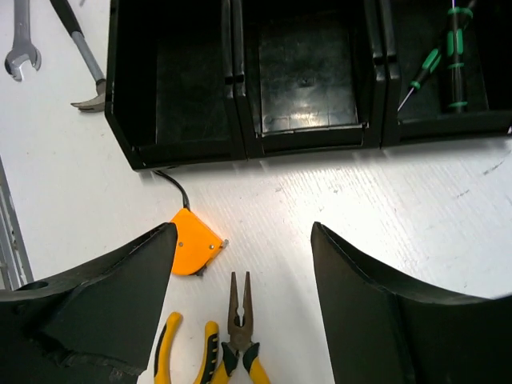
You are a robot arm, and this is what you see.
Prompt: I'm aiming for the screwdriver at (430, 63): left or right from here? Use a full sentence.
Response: The side of the gripper that the screwdriver at (430, 63) is on is the right.

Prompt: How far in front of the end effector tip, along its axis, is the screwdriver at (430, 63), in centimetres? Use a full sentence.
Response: Ignoring sideways offset, the screwdriver at (430, 63) is ahead of the fingertips along the gripper's axis by 21.0 cm.

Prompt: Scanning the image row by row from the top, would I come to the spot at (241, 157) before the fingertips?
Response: Yes.

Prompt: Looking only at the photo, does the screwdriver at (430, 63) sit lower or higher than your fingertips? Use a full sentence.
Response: In the photo, the screwdriver at (430, 63) appears higher than the fingertips.

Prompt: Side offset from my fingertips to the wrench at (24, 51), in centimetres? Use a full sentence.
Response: Centering the tool tip on the wrench at (24, 51) calls for a sideways translation of 30.2 cm left.

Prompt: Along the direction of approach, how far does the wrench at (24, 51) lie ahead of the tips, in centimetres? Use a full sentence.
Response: To be level with the wrench at (24, 51), the gripper must still advance 32.3 cm.

